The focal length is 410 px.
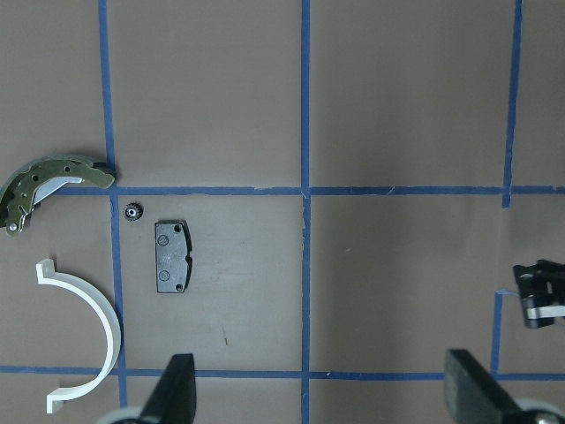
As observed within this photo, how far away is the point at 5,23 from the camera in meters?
0.49

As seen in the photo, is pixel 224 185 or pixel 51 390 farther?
pixel 51 390

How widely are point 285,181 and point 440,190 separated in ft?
0.62

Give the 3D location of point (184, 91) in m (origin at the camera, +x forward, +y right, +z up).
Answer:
(0.492, -0.121, 0.147)

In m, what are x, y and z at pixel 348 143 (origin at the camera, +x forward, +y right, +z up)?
(0.494, 0.076, 0.084)

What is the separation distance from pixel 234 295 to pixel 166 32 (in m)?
0.33

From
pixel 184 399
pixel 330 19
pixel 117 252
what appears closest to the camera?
pixel 184 399

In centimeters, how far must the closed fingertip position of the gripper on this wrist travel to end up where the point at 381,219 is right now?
36.3

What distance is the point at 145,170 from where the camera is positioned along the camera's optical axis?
50.6 cm

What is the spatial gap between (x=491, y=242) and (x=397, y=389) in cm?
22.2

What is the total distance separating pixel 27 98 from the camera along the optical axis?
0.50m

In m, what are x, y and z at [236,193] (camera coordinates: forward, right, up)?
(0.505, -0.060, 0.025)

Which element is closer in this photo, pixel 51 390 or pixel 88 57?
pixel 88 57

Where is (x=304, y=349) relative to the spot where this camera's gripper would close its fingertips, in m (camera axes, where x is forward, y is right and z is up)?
(0.367, 0.012, -0.117)

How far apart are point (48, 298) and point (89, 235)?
0.335 feet

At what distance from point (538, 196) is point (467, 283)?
135 millimetres

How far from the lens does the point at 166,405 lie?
0.369ft

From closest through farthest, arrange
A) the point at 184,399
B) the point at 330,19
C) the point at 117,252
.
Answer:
1. the point at 184,399
2. the point at 330,19
3. the point at 117,252

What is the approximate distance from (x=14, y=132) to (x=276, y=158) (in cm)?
32.6

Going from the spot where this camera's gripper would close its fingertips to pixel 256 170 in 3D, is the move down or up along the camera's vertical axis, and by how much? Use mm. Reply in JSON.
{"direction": "up", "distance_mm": 111}

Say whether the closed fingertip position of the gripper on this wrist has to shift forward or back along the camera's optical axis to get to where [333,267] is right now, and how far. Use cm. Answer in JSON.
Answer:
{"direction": "forward", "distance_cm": 35.3}

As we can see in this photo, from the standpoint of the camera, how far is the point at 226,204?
1.665 feet

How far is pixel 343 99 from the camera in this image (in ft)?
1.60

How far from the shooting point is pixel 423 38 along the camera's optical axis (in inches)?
18.73

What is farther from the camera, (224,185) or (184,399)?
(224,185)

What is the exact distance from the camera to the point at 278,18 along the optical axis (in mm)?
478

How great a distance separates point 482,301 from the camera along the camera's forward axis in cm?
51.2
